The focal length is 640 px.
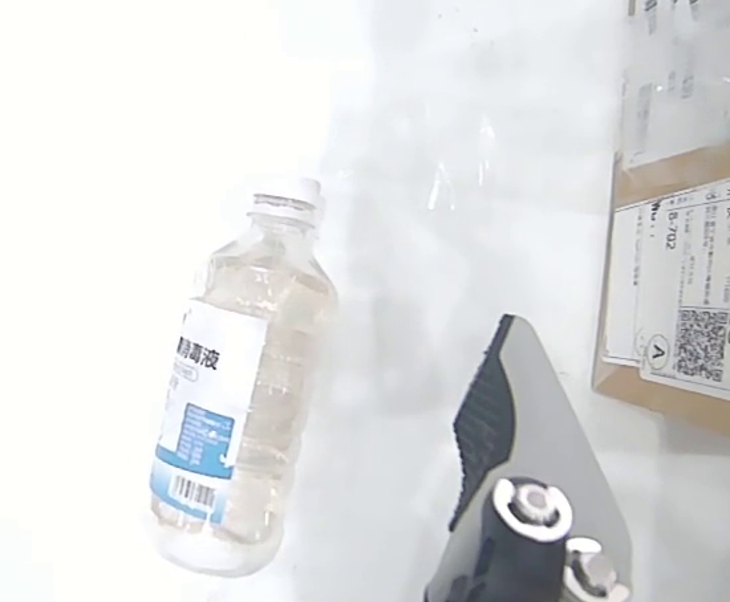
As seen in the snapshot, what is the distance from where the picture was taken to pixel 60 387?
0.32m

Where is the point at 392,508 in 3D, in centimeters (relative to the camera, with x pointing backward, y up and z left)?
(-35.1, -10.9, -1.4)

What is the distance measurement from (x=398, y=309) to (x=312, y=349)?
81mm

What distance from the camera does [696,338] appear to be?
0.948 ft

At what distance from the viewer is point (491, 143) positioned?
0.35m

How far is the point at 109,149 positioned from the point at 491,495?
28.8 cm

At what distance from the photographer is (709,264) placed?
284 millimetres

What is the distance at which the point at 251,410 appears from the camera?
0.873ft

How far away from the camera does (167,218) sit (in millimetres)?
324

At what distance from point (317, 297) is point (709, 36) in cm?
19.5

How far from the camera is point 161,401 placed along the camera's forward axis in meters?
0.33

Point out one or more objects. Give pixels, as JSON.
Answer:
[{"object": "clear bottle", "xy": [240, 393]}]

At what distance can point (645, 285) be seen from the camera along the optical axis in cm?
32.8

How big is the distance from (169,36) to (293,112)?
78mm

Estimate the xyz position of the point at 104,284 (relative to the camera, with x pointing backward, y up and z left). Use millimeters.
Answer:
(-318, 9, 136)

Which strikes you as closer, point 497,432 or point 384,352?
point 497,432

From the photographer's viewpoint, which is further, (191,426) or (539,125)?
(539,125)

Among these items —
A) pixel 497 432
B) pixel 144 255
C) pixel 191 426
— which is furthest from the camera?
pixel 144 255
